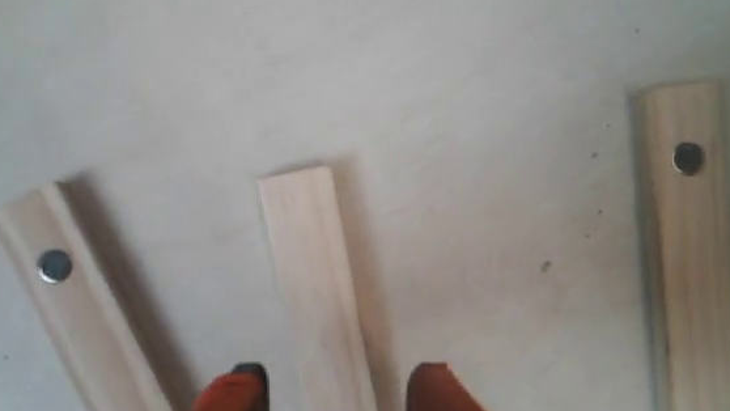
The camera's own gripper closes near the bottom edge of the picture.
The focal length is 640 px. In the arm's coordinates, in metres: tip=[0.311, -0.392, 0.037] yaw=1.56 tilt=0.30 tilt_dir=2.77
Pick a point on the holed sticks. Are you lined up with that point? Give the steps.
Holed sticks: pixel (77, 308)
Where the gripper would land: (325, 357)
Error right in the image ≈ -0.058 m
Error up in the image ≈ 0.012 m
Image right, in the arm's axes = (cos(yaw), sin(yaw)) = (cos(1.56), sin(1.56)) = (0.011, 1.000)
Image up, in the arm's axes = (-sin(yaw), cos(yaw)) = (-1.000, 0.011)
Move = error right * image right + error up * image up = -0.058 * (0.011, 1.000) + 0.012 * (-1.000, 0.011) = (-0.013, -0.058) m
Target = tip + move = (0.311, -0.392) + (-0.013, -0.058) = (0.298, -0.450) m
Distance to move = sqrt((-0.013)^2 + (-0.058)^2) = 0.059 m
Lined up (within 0.02 m)? 0.059 >= 0.02, so no
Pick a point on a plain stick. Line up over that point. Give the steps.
Plain stick: pixel (318, 293)
Where the gripper would land: (325, 357)
Error right in the image ≈ -0.002 m
Error up in the image ≈ 0.015 m
Image right, in the arm's axes = (cos(yaw), sin(yaw)) = (cos(1.56), sin(1.56)) = (0.011, 1.000)
Image up, in the arm's axes = (-sin(yaw), cos(yaw)) = (-1.000, 0.011)
Move = error right * image right + error up * image up = -0.002 * (0.011, 1.000) + 0.015 * (-1.000, 0.011) = (-0.015, -0.002) m
Target = tip + move = (0.311, -0.392) + (-0.015, -0.002) = (0.296, -0.394) m
Distance to move = sqrt((-0.015)^2 + (-0.002)^2) = 0.015 m
Lined up before moving (within 0.02 m)? 0.015 < 0.02, so yes
